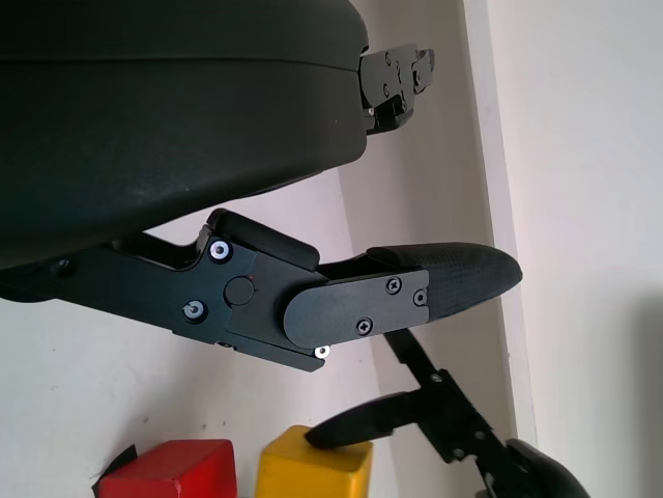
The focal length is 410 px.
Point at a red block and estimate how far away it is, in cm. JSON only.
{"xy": [171, 472], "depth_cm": 17.6}
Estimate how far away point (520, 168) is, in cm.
45.0
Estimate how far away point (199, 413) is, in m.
0.24
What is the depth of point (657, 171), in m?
0.43
